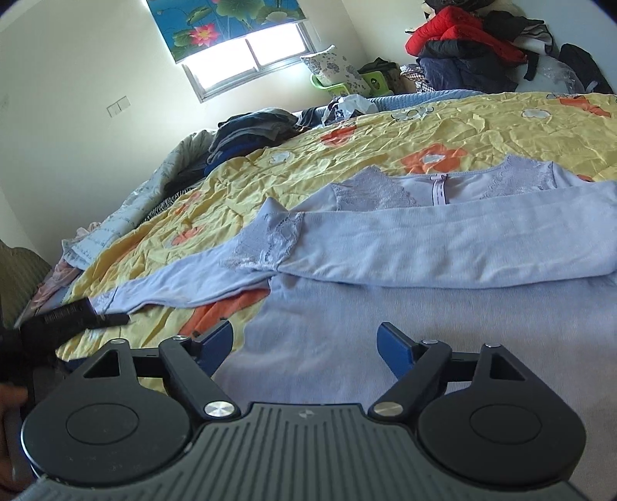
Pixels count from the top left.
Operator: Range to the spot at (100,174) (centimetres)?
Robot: 166.5 cm.
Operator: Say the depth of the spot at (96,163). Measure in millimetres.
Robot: 1624 mm.
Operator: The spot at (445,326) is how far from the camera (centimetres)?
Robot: 15.4 cm.
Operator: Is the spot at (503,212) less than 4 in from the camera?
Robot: No.
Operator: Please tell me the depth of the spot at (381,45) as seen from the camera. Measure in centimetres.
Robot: 204.7 cm.
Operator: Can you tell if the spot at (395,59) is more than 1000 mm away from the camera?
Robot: Yes.
